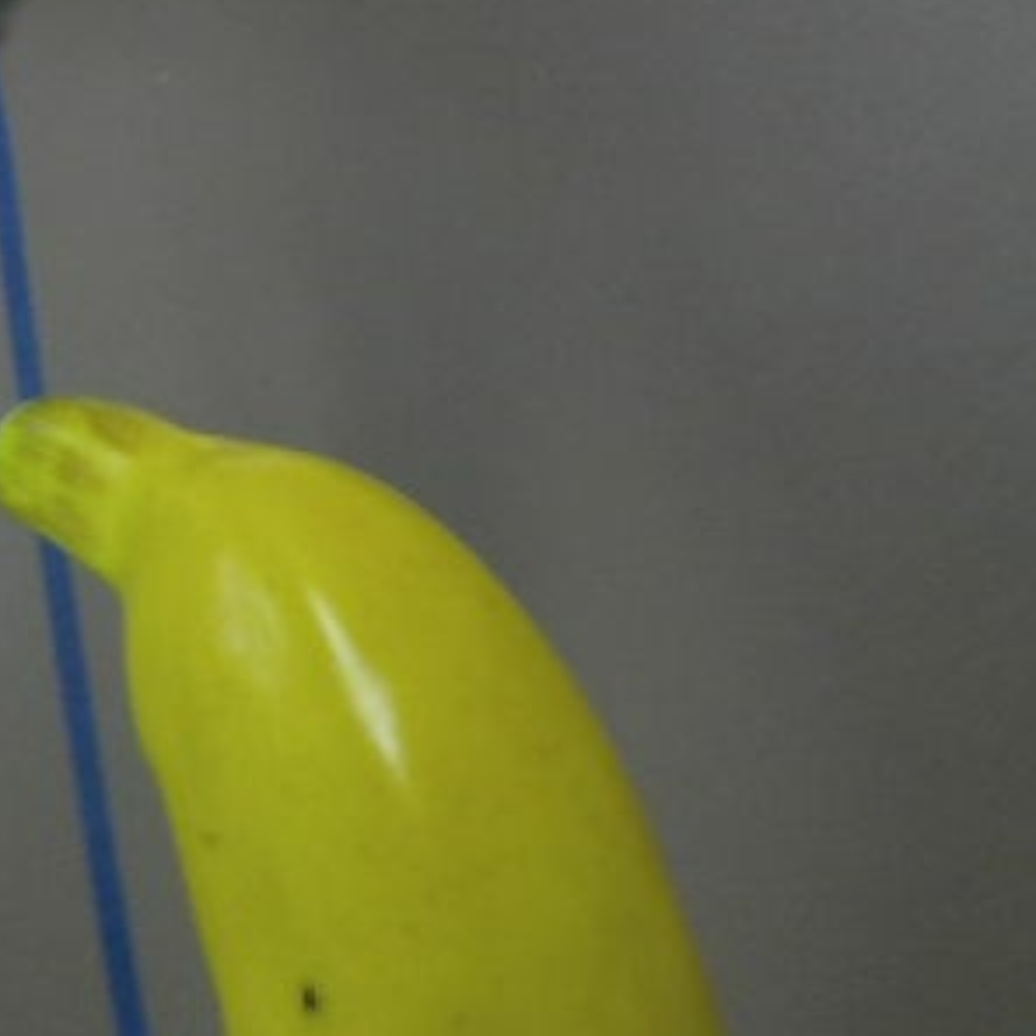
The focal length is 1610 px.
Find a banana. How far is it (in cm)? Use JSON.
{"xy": [453, 960], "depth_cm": 12.2}
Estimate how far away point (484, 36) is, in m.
0.447
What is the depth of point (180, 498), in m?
0.158
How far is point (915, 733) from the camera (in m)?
0.353
